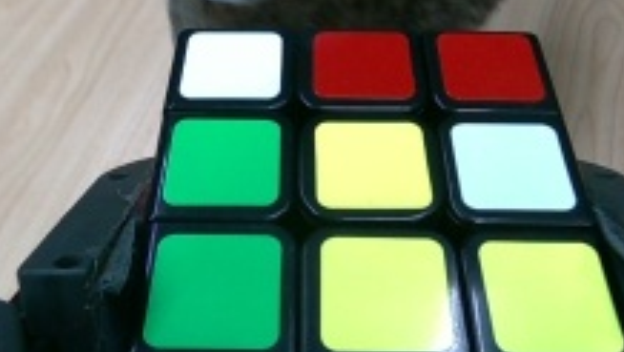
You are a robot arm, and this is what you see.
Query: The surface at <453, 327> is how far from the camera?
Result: Its depth is about 0.07 m.
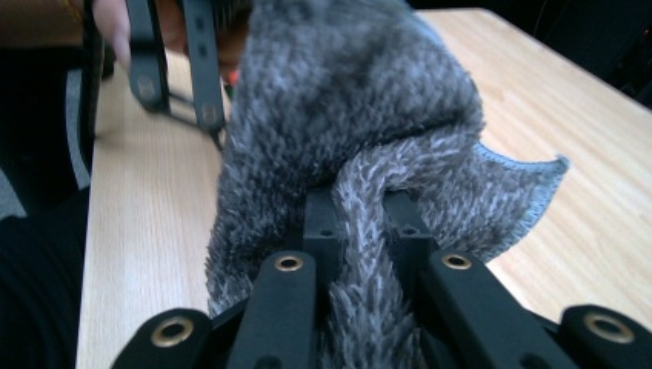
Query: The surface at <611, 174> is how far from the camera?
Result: Its depth is about 0.32 m.
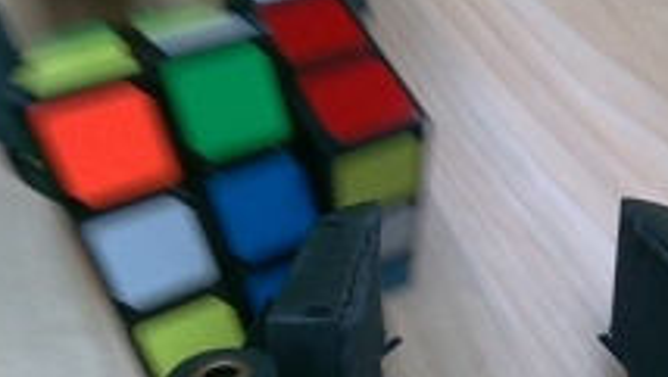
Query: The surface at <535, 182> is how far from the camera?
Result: Its depth is about 0.18 m.
